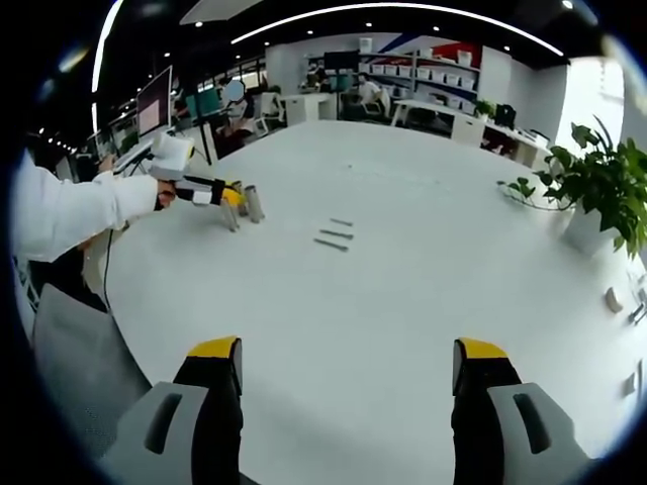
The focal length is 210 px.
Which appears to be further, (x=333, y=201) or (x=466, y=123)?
(x=466, y=123)

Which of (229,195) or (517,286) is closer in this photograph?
(517,286)

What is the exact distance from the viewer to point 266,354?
7.71 inches

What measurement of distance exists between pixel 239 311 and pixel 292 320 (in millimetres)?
69

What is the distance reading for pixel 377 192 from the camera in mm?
420

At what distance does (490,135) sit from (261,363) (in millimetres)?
3955

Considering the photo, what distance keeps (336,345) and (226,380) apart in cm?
16.5

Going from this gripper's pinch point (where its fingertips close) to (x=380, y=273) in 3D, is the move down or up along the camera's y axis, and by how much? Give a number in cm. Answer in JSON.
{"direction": "up", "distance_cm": 2.9}

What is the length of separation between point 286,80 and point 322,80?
1669 mm

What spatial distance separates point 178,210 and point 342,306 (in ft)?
1.489

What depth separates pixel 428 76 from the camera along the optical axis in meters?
3.310

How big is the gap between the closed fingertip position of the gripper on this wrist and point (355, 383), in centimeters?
8.4

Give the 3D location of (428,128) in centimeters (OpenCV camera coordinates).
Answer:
(172.3, -222.2, 330.5)

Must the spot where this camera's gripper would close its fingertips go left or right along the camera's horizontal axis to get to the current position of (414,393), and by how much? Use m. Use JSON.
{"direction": "right", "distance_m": 0.072}

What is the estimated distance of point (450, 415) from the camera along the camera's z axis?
0.447 ft

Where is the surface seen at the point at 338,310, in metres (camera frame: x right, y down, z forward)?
(0.003, 0.071, 0.234)

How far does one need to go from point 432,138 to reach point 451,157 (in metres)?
0.235

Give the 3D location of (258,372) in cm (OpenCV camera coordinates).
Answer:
(-7.8, 12.6, 18.0)

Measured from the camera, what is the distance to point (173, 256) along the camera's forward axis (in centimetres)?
30.2

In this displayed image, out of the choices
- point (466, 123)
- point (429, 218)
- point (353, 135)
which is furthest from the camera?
point (466, 123)

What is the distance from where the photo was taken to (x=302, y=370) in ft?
0.606

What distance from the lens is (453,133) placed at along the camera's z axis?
84.18 inches

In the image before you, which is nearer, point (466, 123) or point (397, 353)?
point (397, 353)

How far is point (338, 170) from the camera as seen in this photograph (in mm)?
502

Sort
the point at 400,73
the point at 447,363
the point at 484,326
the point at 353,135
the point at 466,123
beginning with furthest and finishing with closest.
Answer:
the point at 400,73, the point at 466,123, the point at 353,135, the point at 484,326, the point at 447,363

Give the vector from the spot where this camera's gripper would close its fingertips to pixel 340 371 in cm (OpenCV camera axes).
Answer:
(0.0, 5.8, 5.8)

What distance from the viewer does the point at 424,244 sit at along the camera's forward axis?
1.013 ft
